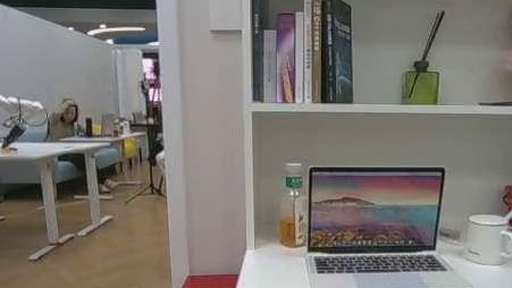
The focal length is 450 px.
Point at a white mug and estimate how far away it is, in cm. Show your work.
Location: (492, 240)
Endpoints: (488, 265), (495, 215)
Size in pixels = √((495 - 488)² + (265 - 215)²) = 50 px
Actual size ≈ 11.0 cm
Depth = focal length × actual size / size in pixels = 450 × 11.0 / 50 = 99.0 cm
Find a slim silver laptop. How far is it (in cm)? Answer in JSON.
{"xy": [372, 216], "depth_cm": 99.7}
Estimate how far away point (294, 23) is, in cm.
103.1
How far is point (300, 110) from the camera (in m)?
1.003
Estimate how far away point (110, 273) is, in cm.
292.6
